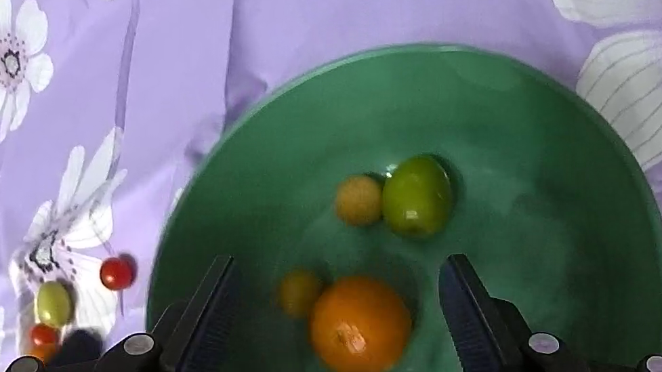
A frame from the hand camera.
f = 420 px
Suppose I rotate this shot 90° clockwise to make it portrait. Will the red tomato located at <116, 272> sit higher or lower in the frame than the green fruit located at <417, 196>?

higher

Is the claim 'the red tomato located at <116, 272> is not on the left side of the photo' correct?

no

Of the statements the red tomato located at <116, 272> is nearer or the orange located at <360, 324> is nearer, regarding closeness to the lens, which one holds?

the orange is nearer

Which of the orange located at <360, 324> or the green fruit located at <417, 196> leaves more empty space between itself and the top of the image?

the orange

